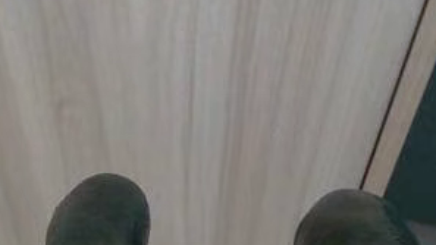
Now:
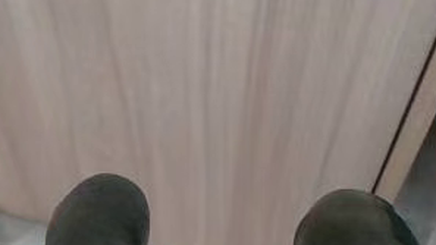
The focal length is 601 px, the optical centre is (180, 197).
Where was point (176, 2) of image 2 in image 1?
[163, 137]
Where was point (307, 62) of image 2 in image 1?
[268, 185]
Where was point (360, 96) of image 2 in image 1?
hidden
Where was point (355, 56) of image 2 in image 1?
[305, 183]
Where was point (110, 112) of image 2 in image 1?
hidden
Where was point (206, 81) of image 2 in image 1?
[187, 195]
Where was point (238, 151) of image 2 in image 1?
out of view
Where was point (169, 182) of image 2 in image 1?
out of view
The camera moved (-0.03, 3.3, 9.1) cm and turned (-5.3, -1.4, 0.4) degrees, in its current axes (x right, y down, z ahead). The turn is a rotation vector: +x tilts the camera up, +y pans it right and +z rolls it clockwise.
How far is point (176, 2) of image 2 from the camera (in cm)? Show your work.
Match in image 1: (163, 137)
Lens distortion: small
Without the rotation = (163, 137) rotated by (5.3, 1.4, -0.4) degrees = (177, 80)
Disparity in y = 80 - 2 = 78 px
Pixels from centre = 80 - 197 = -117 px
Depth = (focal length * move down - pixels from centre * move ahead) / disparity = (601 * 3.3 - (-117) * 9.1) / 78 = (1983.3 - (-1064.7)) / 78 = 3048 / 78 = 39.1 cm
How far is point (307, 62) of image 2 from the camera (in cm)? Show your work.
Match in image 1: (268, 185)
Lens distortion: small
Without the rotation = (268, 185) rotated by (5.3, 1.4, -0.4) degrees = (283, 128)
Disparity in y = 128 - 62 = 66 px
Pixels from centre = 128 - 197 = -69 px
Depth = (focal length * move down - pixels from centre * move ahead) / disparity = (601 * 3.3 - (-69) * 9.1) / 66 = (1983.3 - (-627.9)) / 66 = 2611.2 / 66 = 39.6 cm
